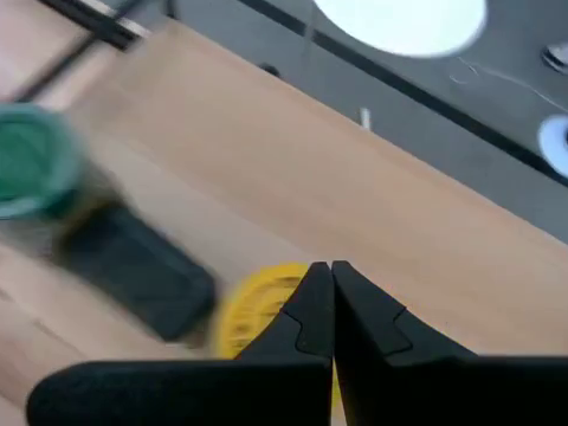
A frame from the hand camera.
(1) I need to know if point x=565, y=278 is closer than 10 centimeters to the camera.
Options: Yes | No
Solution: No
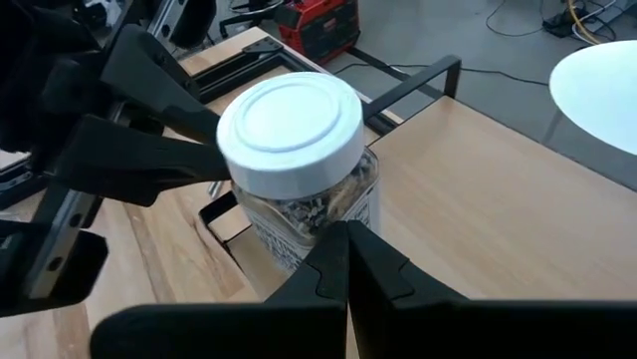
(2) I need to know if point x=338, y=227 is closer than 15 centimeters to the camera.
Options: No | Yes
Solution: Yes
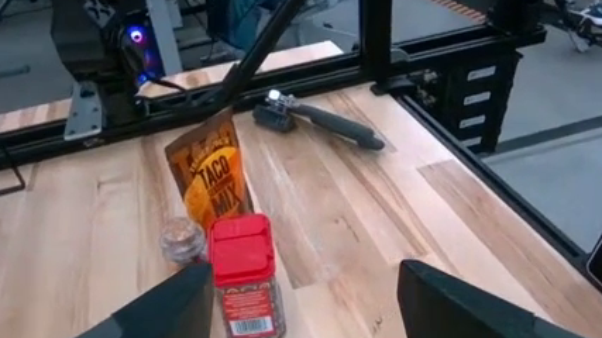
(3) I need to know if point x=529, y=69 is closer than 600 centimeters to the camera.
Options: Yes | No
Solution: Yes
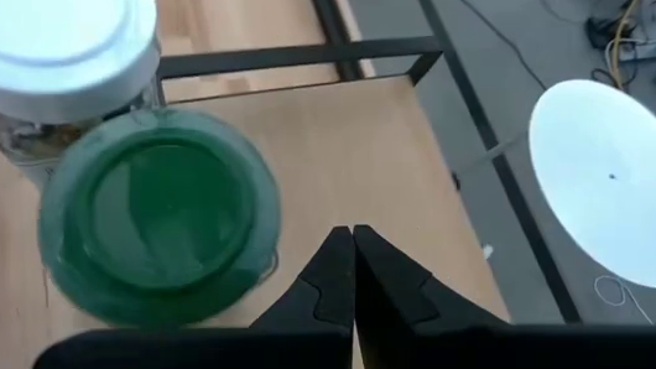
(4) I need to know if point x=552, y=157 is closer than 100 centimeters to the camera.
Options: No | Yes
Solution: Yes
